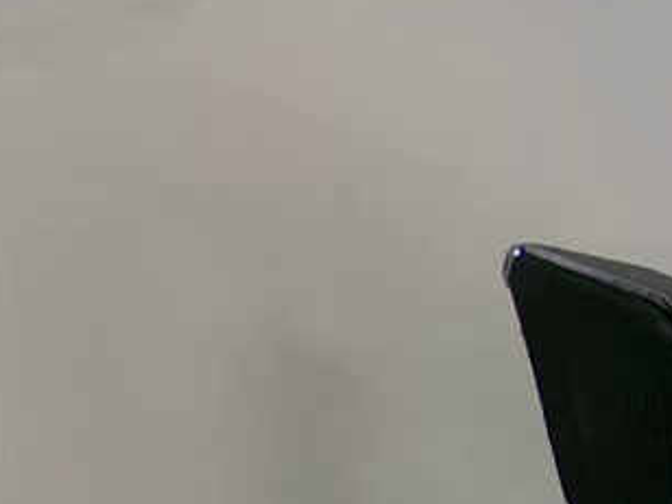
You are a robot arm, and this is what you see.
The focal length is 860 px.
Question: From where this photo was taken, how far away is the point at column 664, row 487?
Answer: I'd say 7.4 centimeters.

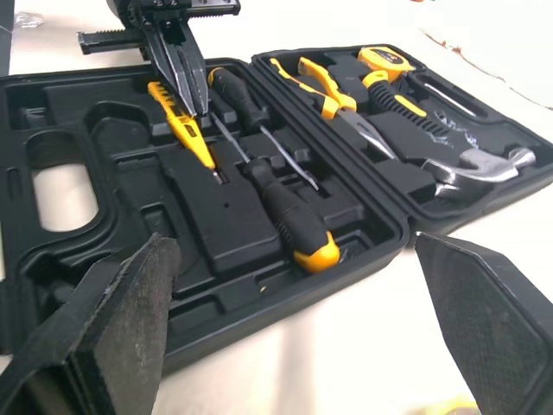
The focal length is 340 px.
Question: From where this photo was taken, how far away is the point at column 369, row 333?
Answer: I'd say 17.0 centimeters.

